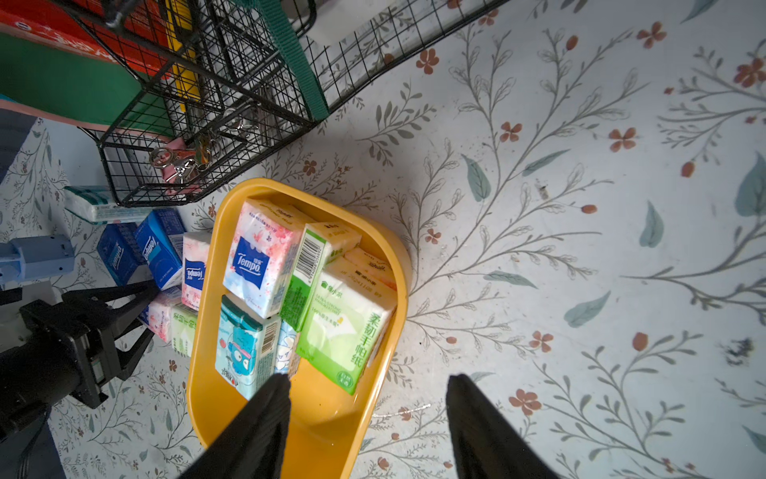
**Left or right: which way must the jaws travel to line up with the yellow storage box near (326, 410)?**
left

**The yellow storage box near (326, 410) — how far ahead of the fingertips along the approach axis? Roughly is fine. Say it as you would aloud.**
eleven centimetres

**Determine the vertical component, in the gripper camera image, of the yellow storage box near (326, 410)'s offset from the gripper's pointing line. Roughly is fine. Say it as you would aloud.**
down by eighteen centimetres

